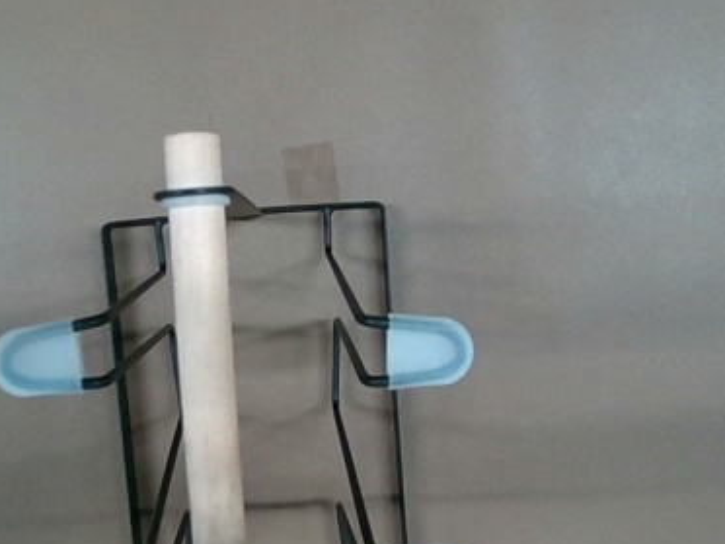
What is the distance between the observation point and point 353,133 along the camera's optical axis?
357 millimetres

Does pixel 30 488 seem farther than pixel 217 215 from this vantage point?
Yes

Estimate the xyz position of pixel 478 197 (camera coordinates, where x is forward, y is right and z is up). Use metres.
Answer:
(0.363, 0.054, 0.035)

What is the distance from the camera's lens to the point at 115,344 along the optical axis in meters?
0.349

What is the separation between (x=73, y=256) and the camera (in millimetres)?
348

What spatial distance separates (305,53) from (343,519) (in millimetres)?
222

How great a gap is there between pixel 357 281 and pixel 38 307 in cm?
15.2

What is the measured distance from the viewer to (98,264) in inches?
13.73

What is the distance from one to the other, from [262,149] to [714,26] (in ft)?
0.722

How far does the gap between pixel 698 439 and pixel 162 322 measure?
266mm

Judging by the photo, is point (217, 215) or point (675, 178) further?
point (675, 178)

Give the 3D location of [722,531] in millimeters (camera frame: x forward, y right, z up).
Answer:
(379, 177, -128)

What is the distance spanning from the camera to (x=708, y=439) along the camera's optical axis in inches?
14.82

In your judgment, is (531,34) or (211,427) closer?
(211,427)

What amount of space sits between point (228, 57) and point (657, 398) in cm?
26.1

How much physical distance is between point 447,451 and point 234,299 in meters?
0.126

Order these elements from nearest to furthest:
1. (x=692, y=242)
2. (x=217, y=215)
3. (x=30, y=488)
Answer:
1. (x=217, y=215)
2. (x=30, y=488)
3. (x=692, y=242)

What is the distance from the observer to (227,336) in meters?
0.185

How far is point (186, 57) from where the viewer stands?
1.144 ft

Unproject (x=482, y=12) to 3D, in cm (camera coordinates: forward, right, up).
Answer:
(36.0, 5.5, 12.0)

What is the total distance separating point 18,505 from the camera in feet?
1.146

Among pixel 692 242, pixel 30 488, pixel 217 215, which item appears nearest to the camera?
pixel 217 215

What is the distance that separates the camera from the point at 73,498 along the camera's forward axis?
0.352m
